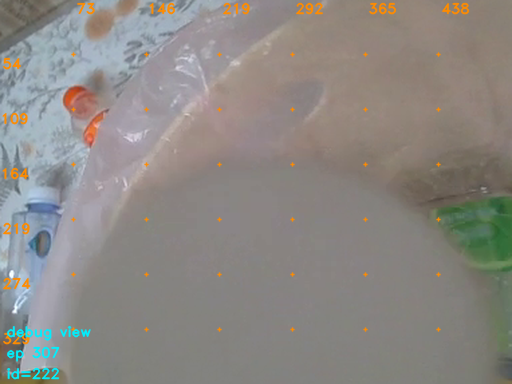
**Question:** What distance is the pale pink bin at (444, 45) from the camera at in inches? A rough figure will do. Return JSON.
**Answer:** {"answer_in": 7}

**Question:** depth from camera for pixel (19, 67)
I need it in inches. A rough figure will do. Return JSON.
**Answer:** {"answer_in": 25}

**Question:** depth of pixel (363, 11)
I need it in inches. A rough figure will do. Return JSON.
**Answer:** {"answer_in": 6}

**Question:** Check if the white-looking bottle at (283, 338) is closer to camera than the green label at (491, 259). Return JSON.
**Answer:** {"answer": true}

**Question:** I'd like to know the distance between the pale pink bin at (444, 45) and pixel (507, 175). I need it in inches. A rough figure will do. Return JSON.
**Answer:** {"answer_in": 4}

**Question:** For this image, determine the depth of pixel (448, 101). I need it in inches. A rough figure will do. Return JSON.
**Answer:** {"answer_in": 8}

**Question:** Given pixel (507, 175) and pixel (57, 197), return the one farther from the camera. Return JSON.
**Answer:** {"answer": "pixel (57, 197)"}

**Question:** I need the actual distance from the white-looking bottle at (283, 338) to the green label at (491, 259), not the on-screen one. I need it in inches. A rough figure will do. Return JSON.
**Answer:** {"answer_in": 8}

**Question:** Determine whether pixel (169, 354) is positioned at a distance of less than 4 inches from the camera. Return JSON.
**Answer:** {"answer": true}

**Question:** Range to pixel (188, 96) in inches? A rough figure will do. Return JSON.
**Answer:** {"answer_in": 6}

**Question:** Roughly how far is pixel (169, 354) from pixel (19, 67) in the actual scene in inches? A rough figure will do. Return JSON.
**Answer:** {"answer_in": 25}

